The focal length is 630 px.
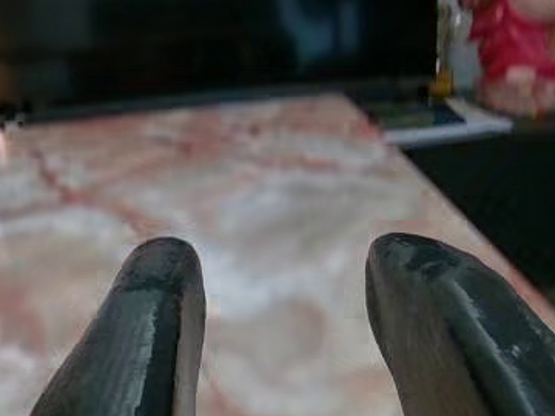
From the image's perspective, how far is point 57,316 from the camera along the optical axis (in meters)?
0.341

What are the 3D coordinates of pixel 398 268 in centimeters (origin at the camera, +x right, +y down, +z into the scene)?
(1.7, 0.9, 9.1)

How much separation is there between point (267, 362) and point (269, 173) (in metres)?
0.280

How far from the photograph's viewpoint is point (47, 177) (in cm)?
58.9

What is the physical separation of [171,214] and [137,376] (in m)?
0.414

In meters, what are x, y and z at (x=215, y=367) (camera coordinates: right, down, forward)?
(-0.029, 0.074, 0.288)

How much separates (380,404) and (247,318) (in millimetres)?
92

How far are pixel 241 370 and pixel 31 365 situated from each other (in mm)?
105

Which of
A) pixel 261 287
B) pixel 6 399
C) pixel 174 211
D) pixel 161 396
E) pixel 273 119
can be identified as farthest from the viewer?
pixel 273 119

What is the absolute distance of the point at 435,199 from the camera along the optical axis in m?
0.463

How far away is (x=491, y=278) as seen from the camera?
0.080 m

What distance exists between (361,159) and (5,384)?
0.368 metres

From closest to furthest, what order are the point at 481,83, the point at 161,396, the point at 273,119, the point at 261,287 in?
the point at 161,396 → the point at 261,287 → the point at 273,119 → the point at 481,83

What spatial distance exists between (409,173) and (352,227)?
0.118 meters

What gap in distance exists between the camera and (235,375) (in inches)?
11.05

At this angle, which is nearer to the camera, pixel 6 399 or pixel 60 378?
pixel 60 378

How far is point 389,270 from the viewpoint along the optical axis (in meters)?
0.094

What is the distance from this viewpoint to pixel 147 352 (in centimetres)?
6.5

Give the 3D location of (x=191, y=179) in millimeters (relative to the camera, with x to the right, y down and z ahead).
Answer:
(-76, -25, 547)

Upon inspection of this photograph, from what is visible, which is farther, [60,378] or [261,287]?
[261,287]

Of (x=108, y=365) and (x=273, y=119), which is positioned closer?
(x=108, y=365)

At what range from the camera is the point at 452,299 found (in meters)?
0.075

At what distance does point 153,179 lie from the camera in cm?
55.6
